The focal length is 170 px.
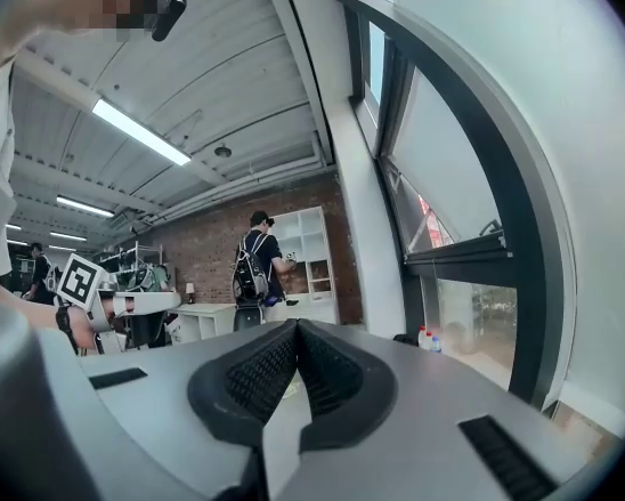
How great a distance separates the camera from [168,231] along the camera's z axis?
3.09 m

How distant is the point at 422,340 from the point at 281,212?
90.59 inches

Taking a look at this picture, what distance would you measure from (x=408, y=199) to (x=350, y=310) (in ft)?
5.40

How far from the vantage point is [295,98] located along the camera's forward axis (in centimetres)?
146.1

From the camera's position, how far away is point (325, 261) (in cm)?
229.7

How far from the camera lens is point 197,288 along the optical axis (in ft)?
9.10

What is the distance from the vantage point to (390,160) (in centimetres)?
107.9

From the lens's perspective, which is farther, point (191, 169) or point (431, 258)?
point (191, 169)

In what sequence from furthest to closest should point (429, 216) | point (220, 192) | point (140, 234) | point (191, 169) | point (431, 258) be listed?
point (140, 234), point (220, 192), point (191, 169), point (429, 216), point (431, 258)

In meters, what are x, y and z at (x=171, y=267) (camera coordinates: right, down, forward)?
(-2.955, 0.422, 2.958)

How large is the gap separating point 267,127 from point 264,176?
680 millimetres

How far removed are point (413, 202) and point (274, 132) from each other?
1.91 m

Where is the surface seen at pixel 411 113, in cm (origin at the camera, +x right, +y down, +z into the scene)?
(52.7, -68.9, 66.4)

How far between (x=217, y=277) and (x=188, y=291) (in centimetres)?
67.9

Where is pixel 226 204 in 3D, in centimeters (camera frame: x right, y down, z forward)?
(-155.3, -81.1, 278.8)

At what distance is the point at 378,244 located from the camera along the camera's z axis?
113.3 cm

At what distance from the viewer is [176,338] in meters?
2.13

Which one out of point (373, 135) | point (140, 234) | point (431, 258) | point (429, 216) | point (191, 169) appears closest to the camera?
point (431, 258)

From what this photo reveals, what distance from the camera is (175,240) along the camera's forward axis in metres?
3.01

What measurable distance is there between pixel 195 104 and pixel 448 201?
233.8 cm

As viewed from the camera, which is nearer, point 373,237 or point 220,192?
point 373,237

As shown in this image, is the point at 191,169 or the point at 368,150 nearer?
the point at 368,150

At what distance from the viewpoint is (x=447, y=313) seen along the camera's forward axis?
817 mm
